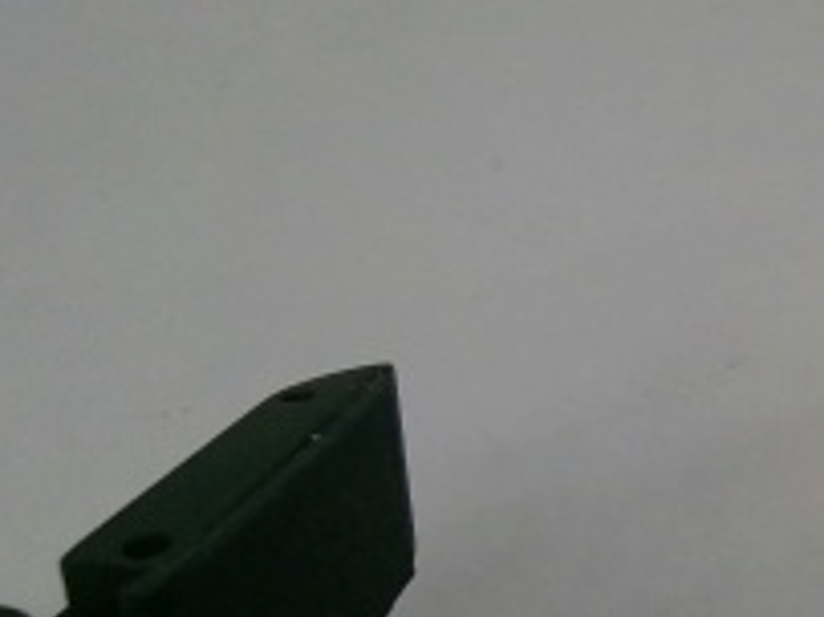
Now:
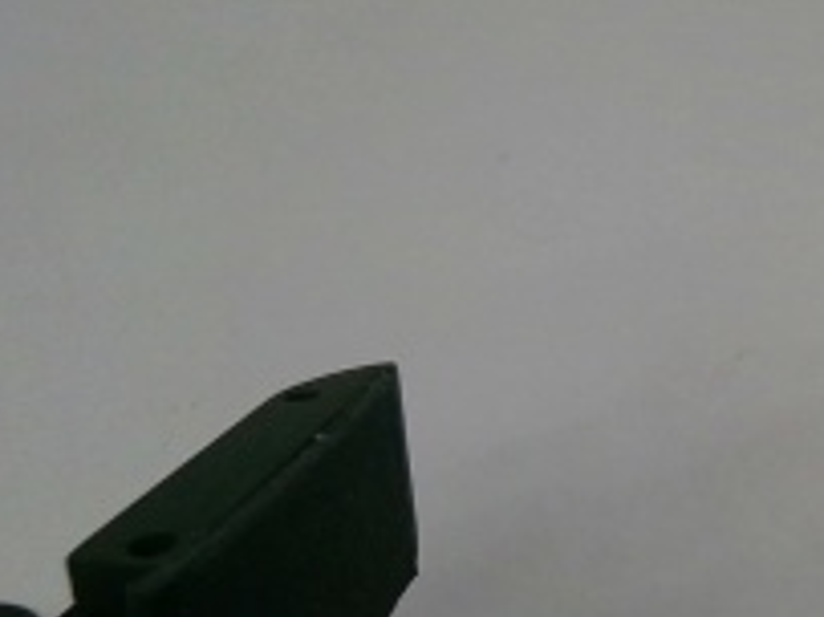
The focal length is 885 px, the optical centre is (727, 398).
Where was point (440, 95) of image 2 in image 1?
[437, 100]
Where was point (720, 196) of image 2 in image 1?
[715, 204]
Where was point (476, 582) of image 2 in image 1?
[471, 586]
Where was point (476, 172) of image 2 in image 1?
[473, 177]
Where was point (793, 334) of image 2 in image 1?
[787, 342]
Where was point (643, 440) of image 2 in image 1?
[637, 445]
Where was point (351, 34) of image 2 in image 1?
[347, 38]
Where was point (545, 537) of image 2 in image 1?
[540, 542]
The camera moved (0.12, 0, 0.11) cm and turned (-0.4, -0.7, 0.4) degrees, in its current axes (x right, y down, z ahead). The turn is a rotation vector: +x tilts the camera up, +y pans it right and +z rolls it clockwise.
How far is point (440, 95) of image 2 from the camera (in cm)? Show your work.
In image 1: (437, 100)
Lens distortion: small
With the camera's turn undone = (437, 100) rotated by (0.4, 0.7, -0.4) degrees = (446, 96)
Shift in x = 446 - 440 = 6 px, too small to triangulate
Depth by eye ≈ 22.1 cm
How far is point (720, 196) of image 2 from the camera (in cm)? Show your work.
In image 1: (715, 204)
Lens distortion: small
With the camera's turn undone = (715, 204) rotated by (0.4, 0.7, -0.4) degrees = (724, 198)
Shift in x = 724 - 720 = 4 px, too small to triangulate
Depth by eye ≈ 21.8 cm
